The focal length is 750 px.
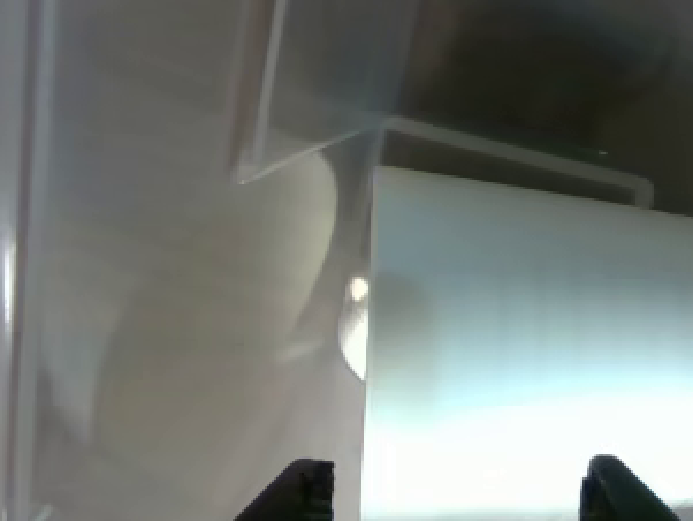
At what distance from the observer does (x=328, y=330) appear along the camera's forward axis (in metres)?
0.211

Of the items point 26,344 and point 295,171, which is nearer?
point 295,171

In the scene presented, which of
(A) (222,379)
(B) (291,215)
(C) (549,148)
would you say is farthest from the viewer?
(A) (222,379)

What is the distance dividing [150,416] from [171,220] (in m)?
0.064

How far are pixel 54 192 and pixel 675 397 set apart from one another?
0.167 m

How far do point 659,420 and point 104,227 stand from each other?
15.3 cm

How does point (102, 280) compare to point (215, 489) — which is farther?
point (215, 489)

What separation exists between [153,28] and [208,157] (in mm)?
34

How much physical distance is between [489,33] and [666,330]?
0.085 meters

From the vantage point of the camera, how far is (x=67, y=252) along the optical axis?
0.717 feet

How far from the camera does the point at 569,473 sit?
122 mm

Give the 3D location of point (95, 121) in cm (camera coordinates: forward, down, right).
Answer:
(20.2, -3.6, -6.4)

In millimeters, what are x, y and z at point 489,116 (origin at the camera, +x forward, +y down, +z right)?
(180, -35, 35)

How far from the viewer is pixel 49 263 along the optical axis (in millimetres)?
221

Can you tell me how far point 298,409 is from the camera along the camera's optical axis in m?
0.223

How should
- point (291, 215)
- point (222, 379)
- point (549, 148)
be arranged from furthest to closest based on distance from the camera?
point (222, 379) > point (291, 215) > point (549, 148)

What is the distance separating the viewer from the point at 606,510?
0.077 metres

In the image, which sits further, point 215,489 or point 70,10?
point 215,489

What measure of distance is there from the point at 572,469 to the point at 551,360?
19 mm

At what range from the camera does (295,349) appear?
21.6 cm

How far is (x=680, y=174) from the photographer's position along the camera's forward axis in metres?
0.176

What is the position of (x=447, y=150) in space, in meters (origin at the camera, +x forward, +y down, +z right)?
(0.186, -0.028, 0.026)

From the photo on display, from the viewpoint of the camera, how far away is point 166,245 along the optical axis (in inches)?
8.33
